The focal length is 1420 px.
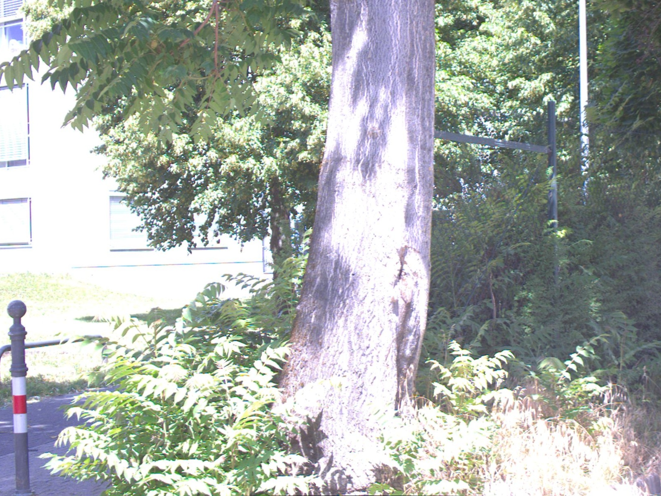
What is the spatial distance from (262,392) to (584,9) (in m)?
16.0

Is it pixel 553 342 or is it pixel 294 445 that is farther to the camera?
pixel 553 342

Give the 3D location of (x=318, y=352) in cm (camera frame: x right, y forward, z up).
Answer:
(-5, 609, -45)

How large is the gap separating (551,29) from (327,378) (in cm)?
1589

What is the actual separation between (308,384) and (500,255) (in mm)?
2790

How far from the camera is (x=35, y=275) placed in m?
35.5

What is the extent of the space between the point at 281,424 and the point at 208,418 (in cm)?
31

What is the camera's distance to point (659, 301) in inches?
403

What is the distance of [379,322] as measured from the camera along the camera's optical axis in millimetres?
6000

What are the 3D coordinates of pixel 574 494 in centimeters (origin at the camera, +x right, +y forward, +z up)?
(112, 649, -113)

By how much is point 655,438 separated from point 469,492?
275cm

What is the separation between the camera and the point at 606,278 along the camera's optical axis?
947 cm

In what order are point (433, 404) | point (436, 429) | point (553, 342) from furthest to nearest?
point (553, 342)
point (433, 404)
point (436, 429)

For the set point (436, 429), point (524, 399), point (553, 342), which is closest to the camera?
point (436, 429)

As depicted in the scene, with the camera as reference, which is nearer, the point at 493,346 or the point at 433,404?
the point at 433,404

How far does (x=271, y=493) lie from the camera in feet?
18.3

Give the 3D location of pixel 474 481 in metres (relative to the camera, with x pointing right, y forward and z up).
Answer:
(0.62, 6.06, -0.99)

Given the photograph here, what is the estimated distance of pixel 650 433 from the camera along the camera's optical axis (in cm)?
769

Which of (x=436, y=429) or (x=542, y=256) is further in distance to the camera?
(x=542, y=256)

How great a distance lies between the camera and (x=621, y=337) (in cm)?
843

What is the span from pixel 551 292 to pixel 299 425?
10.4ft

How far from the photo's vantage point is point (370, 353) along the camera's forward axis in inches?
236

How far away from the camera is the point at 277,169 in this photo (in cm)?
2085
